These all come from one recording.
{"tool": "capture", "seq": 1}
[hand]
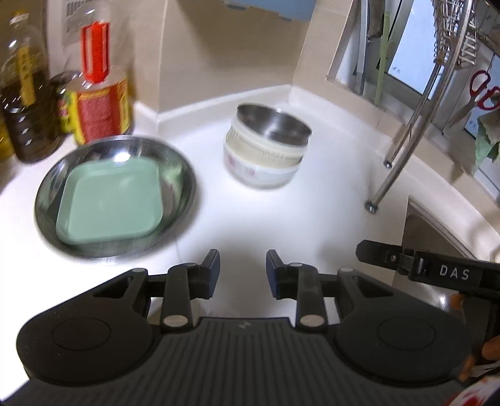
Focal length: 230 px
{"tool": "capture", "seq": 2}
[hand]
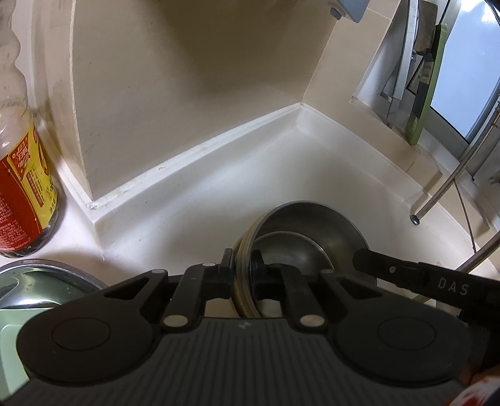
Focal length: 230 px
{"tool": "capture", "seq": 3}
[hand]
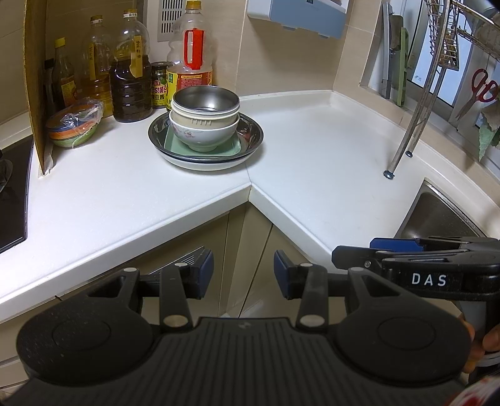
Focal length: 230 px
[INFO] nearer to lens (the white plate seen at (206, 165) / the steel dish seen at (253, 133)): white plate
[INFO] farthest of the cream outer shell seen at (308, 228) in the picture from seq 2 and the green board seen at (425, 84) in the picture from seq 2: green board
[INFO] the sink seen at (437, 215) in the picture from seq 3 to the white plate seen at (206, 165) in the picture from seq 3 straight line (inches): 25.7
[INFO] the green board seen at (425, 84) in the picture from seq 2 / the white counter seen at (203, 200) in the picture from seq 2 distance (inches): 19.2
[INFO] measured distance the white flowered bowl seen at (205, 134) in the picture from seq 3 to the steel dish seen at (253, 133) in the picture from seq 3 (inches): 4.6
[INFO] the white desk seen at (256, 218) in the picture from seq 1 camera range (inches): 12.8
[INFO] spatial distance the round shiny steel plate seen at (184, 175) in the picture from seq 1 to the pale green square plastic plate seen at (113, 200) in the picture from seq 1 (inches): 4.2
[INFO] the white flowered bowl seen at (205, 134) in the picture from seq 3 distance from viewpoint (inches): 14.1
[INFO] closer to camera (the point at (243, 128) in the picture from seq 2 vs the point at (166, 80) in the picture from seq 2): point at (166, 80) in the picture from seq 2
